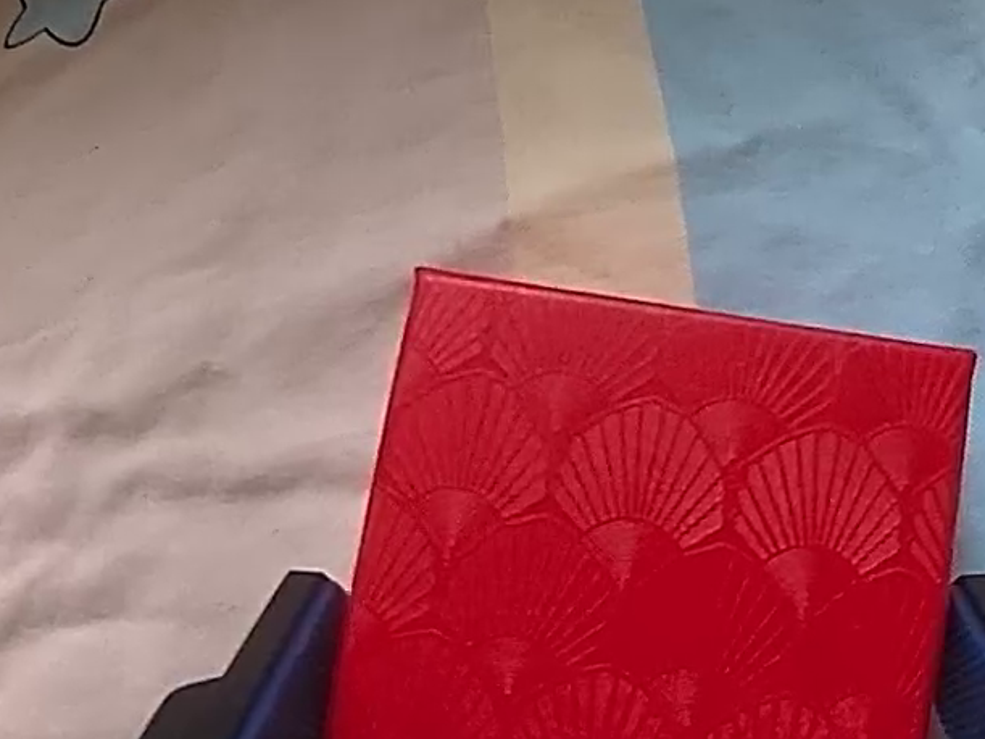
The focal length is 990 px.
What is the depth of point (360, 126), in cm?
15.8
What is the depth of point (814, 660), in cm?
10.1
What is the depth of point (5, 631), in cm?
13.8
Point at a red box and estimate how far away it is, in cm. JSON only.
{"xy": [648, 597], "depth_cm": 10.4}
